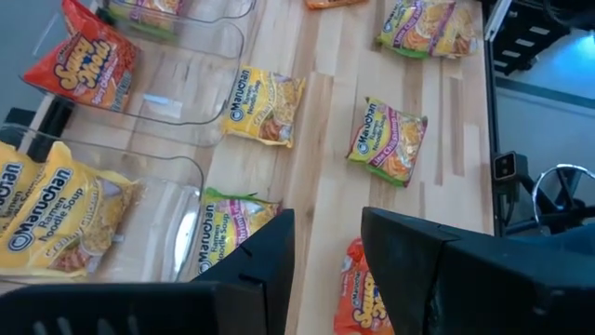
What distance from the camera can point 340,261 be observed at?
0.463 m

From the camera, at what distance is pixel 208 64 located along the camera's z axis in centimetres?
53.3

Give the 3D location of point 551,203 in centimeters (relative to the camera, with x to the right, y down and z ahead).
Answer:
(115.7, 15.2, 136.8)

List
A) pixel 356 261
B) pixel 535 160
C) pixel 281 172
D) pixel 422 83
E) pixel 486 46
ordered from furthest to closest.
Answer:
pixel 535 160 > pixel 486 46 > pixel 422 83 > pixel 281 172 > pixel 356 261

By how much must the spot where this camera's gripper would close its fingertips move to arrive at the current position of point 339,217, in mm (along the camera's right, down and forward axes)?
(54, 56, 375)

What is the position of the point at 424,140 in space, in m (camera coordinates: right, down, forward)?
(0.231, -0.056, 0.558)

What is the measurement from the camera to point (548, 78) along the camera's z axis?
1.800m

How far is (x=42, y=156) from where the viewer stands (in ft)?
1.405

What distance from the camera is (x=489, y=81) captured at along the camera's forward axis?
633 mm

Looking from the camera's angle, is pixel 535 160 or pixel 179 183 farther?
pixel 535 160

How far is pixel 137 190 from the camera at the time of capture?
443 mm

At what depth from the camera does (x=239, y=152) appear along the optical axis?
49.1 cm

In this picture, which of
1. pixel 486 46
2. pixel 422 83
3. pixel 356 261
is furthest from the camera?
pixel 486 46

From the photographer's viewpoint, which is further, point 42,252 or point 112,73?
point 112,73

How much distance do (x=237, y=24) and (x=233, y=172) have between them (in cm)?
29.6

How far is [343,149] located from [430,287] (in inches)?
18.45

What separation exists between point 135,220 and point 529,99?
208.9cm

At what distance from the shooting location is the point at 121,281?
0.406 metres

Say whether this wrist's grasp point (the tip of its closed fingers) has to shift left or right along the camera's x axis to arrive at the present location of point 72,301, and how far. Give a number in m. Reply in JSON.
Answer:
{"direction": "left", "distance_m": 0.037}

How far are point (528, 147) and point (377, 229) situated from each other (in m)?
1.941

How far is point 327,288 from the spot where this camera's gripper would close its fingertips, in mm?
374

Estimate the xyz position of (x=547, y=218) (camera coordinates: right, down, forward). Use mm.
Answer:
(1113, 216, 1341)

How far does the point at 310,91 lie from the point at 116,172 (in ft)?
1.108

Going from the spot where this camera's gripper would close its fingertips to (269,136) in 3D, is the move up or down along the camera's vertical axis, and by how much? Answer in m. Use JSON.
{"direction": "up", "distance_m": 0.073}

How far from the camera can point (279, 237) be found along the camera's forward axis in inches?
3.11

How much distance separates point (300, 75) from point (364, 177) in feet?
0.723

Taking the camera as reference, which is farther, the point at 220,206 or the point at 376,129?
the point at 376,129
